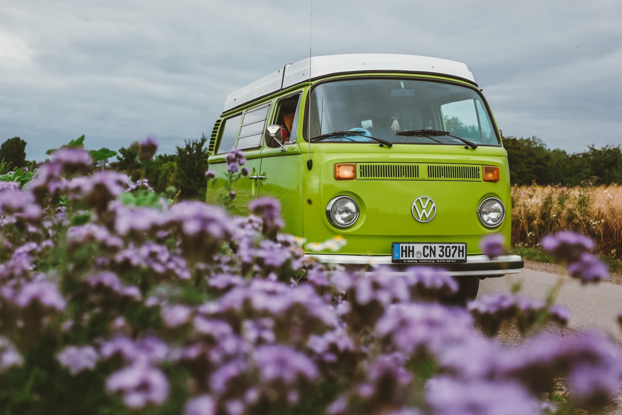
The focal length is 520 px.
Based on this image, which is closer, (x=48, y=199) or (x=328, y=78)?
(x=48, y=199)

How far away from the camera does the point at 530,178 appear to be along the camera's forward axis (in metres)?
37.3

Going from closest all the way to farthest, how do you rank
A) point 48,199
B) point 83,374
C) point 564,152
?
point 83,374, point 48,199, point 564,152

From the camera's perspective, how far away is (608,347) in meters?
1.24

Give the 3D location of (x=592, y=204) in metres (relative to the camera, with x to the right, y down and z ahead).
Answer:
(6.27, -0.08, 11.65)

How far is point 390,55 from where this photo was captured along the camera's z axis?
5.44 metres

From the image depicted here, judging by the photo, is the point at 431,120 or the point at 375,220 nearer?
the point at 375,220

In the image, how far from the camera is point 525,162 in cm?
3795

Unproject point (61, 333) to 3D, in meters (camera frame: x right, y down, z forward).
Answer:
(-0.77, 0.39, 1.61)

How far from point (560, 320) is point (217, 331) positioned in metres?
1.28

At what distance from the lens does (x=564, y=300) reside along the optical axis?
6.78 meters

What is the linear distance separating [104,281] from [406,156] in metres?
3.51

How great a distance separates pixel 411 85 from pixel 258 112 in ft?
6.77

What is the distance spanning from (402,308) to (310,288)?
36 centimetres

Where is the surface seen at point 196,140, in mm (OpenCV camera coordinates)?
(-6041, -3537, 27545)

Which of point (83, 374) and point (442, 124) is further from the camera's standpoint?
point (442, 124)

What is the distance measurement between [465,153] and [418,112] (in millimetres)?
819

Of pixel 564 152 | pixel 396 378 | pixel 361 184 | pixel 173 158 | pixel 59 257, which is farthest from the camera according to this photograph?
pixel 564 152

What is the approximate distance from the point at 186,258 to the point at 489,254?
1100 mm

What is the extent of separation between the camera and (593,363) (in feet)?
3.90

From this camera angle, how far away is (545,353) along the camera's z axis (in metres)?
1.19

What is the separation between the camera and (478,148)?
5168 millimetres

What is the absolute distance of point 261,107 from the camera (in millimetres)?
6494
